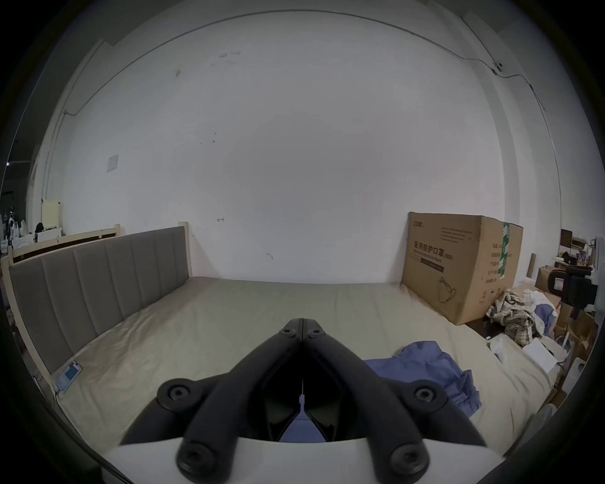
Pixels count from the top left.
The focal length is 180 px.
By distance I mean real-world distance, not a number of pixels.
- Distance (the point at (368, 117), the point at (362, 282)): 113 cm
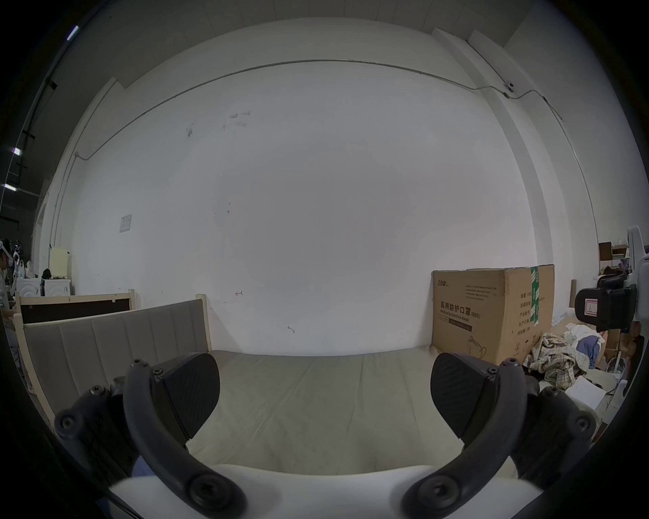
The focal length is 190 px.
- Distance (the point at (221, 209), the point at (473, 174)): 197 cm
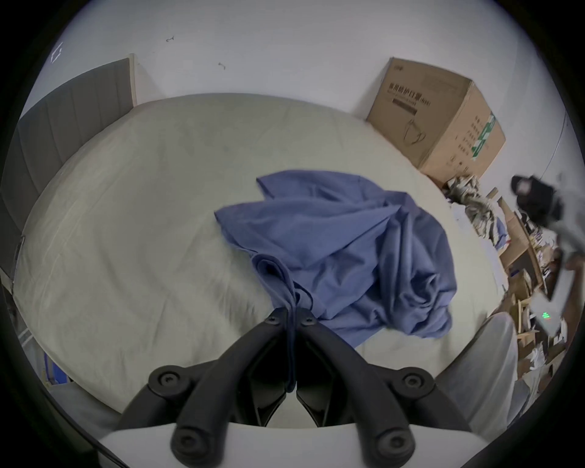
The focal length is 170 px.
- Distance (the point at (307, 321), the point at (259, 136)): 42 cm
